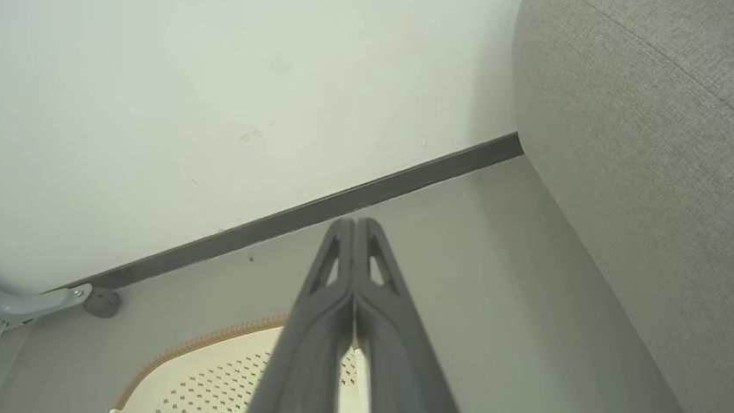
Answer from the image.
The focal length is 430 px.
- point (111, 252) z distance from camera: 0.789 metres.
- estimated depth of point (332, 127): 0.637 metres.
- point (332, 127) / point (442, 17) distance: 0.212 metres.
